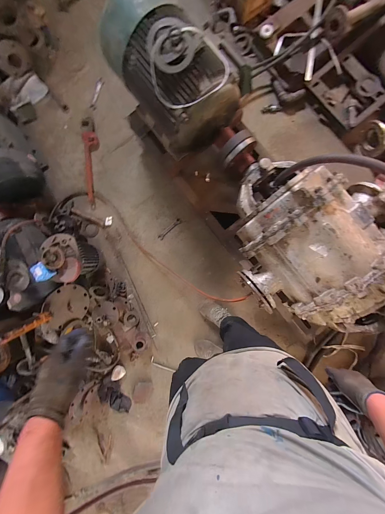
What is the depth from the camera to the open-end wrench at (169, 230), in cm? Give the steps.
Edges: (159, 239), (181, 219)
True size across the line of sight ≈ 18.7 cm
Size in pixels = √((181 − 159)² + (239 − 219)²) = 30 px
Focal length ≈ 220 px
Depth = focal length × true size / size in pixels = 220 × 18.7 / 30 = 137.1 cm
